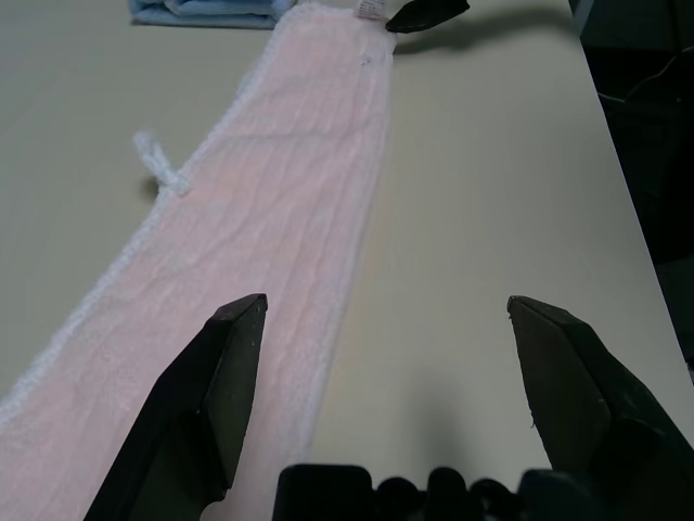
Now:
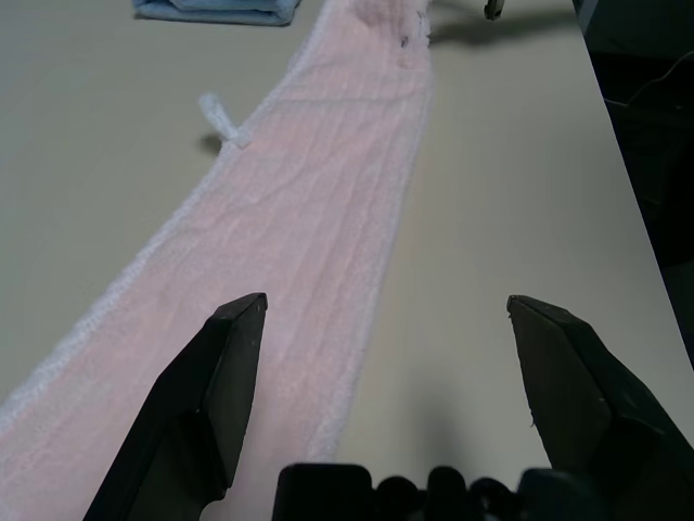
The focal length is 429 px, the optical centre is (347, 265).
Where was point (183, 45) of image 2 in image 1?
[125, 72]
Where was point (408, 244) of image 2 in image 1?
[360, 308]
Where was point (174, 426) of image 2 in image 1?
on the gripper
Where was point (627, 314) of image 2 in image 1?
hidden
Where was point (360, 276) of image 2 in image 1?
[305, 352]
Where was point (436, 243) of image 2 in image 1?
[391, 305]
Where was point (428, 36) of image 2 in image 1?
[392, 52]
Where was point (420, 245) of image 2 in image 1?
[373, 309]
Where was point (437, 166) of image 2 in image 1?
[394, 209]
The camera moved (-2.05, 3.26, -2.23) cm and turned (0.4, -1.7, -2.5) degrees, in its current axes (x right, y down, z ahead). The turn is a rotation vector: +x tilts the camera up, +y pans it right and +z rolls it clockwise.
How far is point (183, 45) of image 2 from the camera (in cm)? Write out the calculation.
Same point in image 1: (125, 72)
Lens distortion: small
Without the rotation = (125, 72) rotated by (-0.4, 1.7, 2.5) degrees = (150, 69)
Disparity in x = 150 - 183 = -33 px
Pixels from centre = 150 - 347 = -197 px
Depth = (focal length · move right - pixels from centre · move ahead) / disparity = (429 · (-2.05) - (-197) · (-2.23)) / (-33) = (-879.45 - 439.31) / (-33) = -1318.76 / (-33) = 40.0 cm
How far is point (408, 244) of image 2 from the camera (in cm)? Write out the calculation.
Same point in image 1: (360, 308)
Lens distortion: small
Without the rotation = (360, 308) rotated by (-0.4, 1.7, 2.5) degrees = (371, 312)
Disparity in y = 312 - 244 = 68 px
Pixels from centre = 312 - 265 = 47 px
Depth = (focal length · move down - pixels from centre · move ahead) / disparity = (429 · 3.26 - 47 · (-2.23)) / 68 = (1398.54 - (-104.81)) / 68 = 1503.35 / 68 = 22.1 cm
